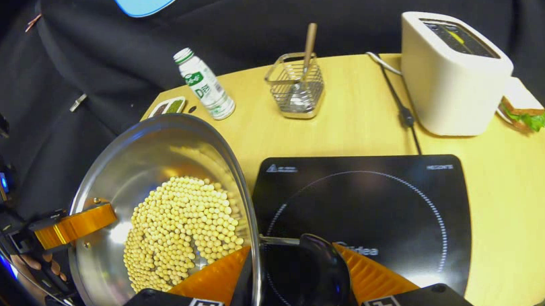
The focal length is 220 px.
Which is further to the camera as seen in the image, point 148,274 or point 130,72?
point 130,72

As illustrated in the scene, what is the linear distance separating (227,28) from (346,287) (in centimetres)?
79.0

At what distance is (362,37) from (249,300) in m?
0.75

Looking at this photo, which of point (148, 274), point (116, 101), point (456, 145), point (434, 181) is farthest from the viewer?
point (116, 101)

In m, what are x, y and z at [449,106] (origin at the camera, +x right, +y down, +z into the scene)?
(0.244, -0.075, 0.222)

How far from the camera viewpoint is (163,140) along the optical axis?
0.687 feet

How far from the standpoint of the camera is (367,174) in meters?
0.25

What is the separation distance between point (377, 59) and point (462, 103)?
0.30 metres

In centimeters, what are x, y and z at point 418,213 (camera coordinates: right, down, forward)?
(16.0, 7.7, 19.1)

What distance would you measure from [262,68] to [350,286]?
25.46 inches

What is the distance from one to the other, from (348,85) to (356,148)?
7.52 inches

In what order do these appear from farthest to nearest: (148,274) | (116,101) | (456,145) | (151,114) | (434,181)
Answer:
(116,101), (151,114), (456,145), (434,181), (148,274)

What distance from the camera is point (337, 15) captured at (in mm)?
511

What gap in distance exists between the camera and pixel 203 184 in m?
0.21

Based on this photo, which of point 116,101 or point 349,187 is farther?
point 116,101

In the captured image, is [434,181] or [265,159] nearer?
[434,181]

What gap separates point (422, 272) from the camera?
14.9 centimetres

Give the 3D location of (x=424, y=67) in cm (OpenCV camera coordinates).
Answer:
(22.5, -14.9, 24.4)

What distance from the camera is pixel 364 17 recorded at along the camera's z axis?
1.619 ft

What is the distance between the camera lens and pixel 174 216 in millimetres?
211

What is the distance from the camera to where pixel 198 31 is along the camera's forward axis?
60.9 cm

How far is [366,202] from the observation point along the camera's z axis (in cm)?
22.6

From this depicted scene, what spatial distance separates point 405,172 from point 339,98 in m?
0.25
